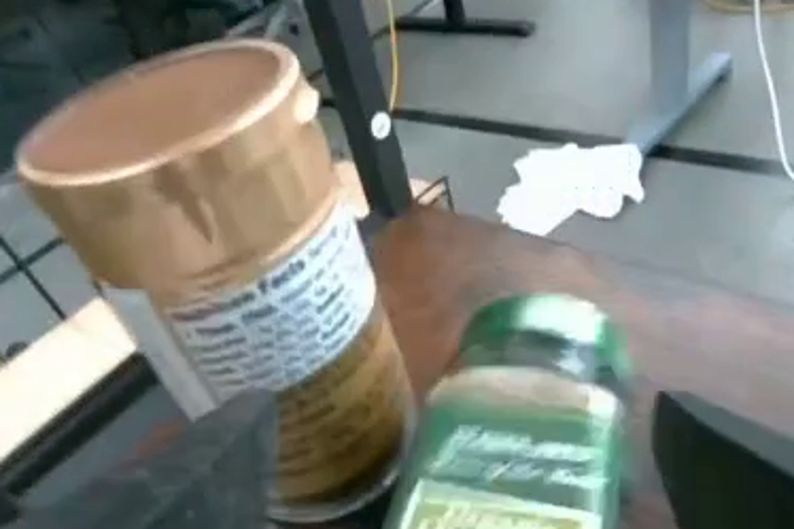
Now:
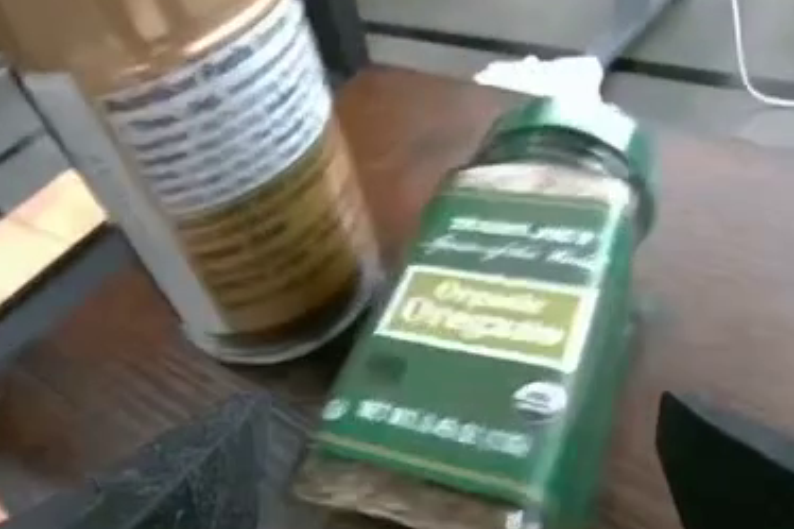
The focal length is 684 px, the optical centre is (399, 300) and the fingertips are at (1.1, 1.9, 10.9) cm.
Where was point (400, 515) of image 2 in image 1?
out of view
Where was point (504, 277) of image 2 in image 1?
[510, 498]
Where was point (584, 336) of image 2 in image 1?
out of view
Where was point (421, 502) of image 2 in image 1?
out of view
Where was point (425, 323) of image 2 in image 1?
out of view
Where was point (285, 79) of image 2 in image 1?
[334, 281]
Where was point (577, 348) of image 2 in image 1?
out of view
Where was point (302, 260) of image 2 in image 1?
[345, 435]
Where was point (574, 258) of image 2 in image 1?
[573, 476]
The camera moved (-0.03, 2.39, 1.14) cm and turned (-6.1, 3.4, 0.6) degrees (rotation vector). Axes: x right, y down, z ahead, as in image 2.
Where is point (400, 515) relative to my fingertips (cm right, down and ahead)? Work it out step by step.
In image 1: out of view, so can't triangulate
Depth ≈ 9.8 cm
Right of the camera = (x - centre x) × depth / focal length = (400 - 399) × 9.8 / 684 = 0.0 cm
Down from the camera = (y - centre y) × depth / focal length = (515 - 300) × 9.8 / 684 = 3.1 cm
From the fingertips = (right, down, depth) - fingertips = (0.0, 3.1, 9.8) - (1.1, 1.9, 10.9) = (-1.1, 1.2, -1.1) cm
Between the fingers? yes
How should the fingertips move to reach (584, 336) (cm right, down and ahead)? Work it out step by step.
In image 1: out of view, so can't triangulate
Depth ≈ 10.6 cm
Right of the camera = (x - centre x) × depth / focal length = (584 - 399) × 10.6 / 684 = 2.9 cm
Down from the camera = (y - centre y) × depth / focal length = (336 - 300) × 10.6 / 684 = 0.6 cm
From the fingertips = (right, down, depth) - fingertips = (2.9, 0.6, 10.6) - (1.1, 1.9, 10.9) = (1.8, -1.3, -0.3) cm
Between the fingers? maybe
